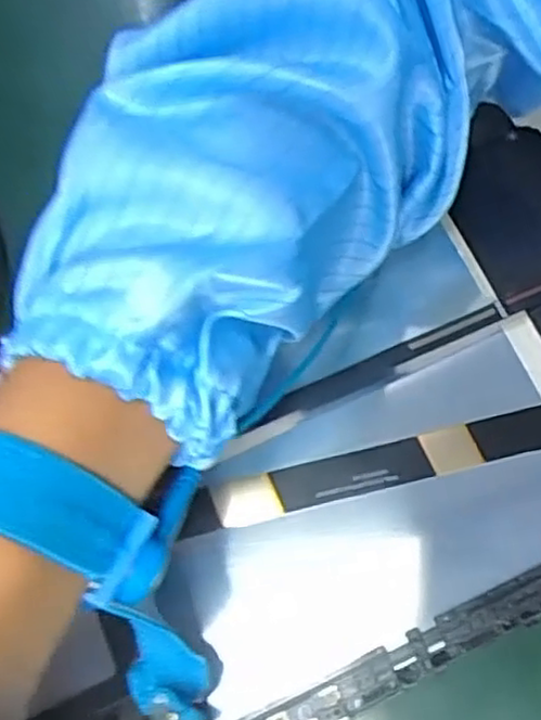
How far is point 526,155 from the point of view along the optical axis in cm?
25.8

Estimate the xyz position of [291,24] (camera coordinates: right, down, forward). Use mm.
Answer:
(6, -82, 194)

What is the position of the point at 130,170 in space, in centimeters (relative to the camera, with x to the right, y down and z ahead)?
(-3.1, -4.3, 18.9)

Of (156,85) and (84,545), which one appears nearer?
(84,545)

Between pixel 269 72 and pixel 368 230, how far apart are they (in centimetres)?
5.5

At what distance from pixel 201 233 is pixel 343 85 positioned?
0.163 feet

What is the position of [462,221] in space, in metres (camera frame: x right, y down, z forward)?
(0.065, -0.046, 0.251)

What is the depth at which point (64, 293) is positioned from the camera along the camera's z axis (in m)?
0.18

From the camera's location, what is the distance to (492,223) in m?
0.25

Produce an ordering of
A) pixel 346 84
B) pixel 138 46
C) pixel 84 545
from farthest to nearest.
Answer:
pixel 138 46, pixel 346 84, pixel 84 545

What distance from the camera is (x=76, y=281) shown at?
182 mm

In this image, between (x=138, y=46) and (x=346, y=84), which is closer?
(x=346, y=84)

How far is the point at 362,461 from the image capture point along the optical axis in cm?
22.8

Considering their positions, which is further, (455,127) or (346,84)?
(455,127)

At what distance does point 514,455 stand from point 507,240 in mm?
74

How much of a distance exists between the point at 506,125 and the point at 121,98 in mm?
137

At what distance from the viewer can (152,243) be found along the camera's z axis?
185 millimetres

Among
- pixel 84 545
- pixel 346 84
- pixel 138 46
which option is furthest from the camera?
pixel 138 46

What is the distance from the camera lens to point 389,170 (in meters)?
0.20

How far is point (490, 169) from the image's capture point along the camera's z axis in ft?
0.85

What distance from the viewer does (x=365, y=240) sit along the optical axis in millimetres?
226

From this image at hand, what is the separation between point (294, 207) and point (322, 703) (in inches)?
5.14
